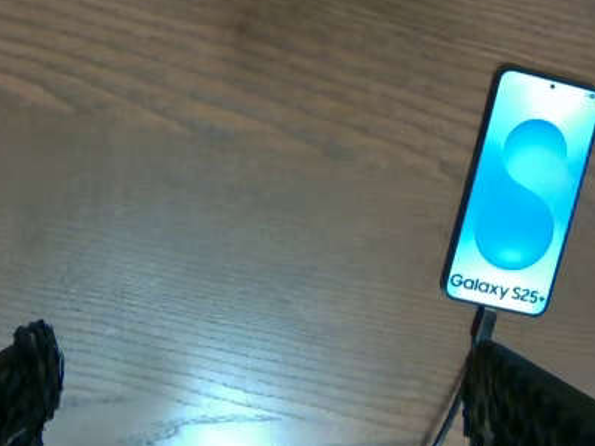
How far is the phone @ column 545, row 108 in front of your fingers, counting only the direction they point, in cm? The phone @ column 545, row 108: 24.0 cm.
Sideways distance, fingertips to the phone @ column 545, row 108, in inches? It's 7.3 in right.
